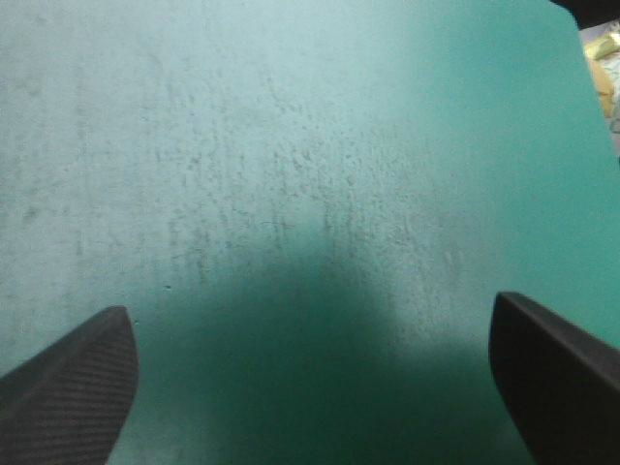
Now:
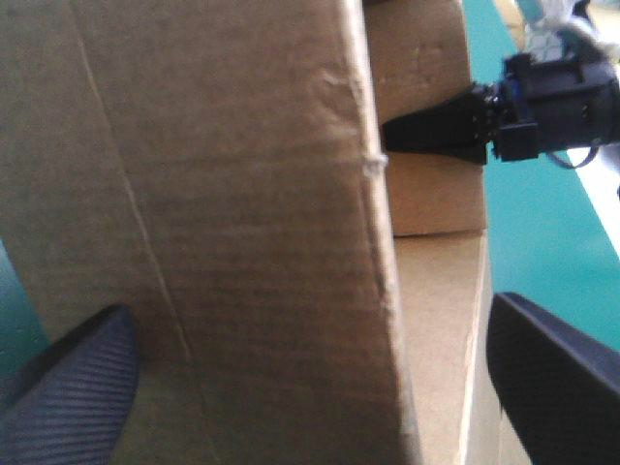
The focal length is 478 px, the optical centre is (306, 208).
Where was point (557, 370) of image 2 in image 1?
on the gripper
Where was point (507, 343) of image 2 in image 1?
on the gripper
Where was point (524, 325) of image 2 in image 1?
on the gripper
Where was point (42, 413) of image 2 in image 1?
on the gripper
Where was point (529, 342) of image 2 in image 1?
on the gripper
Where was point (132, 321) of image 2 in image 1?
on the gripper
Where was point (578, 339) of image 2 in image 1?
on the gripper
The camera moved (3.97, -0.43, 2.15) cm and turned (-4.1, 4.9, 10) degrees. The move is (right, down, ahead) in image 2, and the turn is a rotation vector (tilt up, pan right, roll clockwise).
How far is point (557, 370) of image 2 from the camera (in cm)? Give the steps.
Same point in image 1: it moves with the camera, so can't triangulate
Depth ≈ 9.0 cm
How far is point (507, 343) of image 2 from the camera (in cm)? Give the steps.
Same point in image 1: it moves with the camera, so can't triangulate
Depth ≈ 10.9 cm
